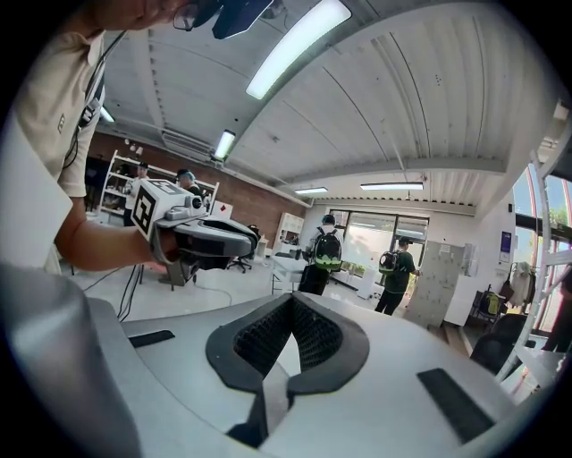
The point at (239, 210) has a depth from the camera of 453 centimeters.
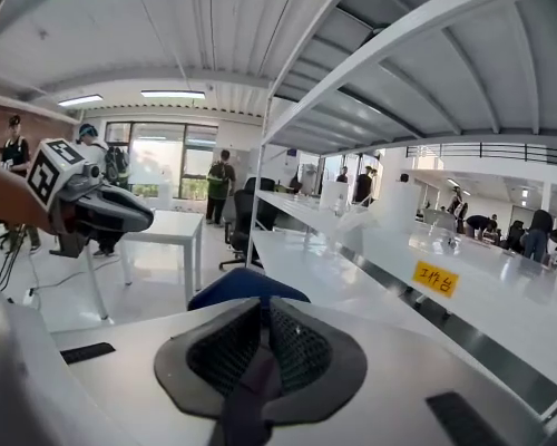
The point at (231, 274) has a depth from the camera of 51 centimeters.
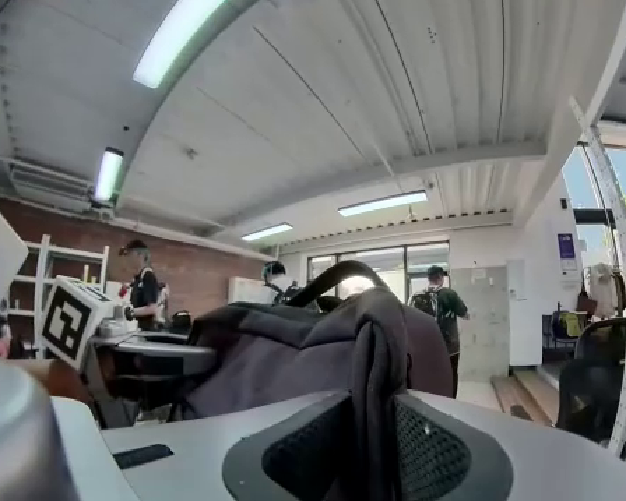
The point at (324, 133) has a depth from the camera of 209 centimeters.
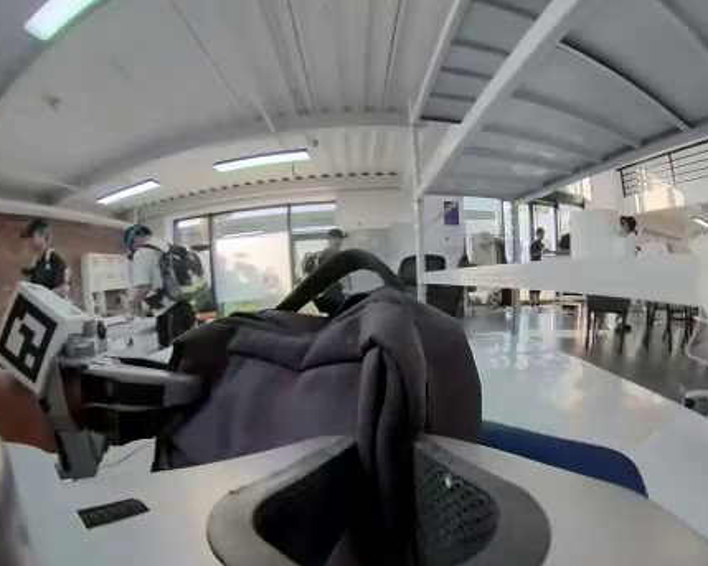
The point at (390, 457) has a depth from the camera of 9 centimeters.
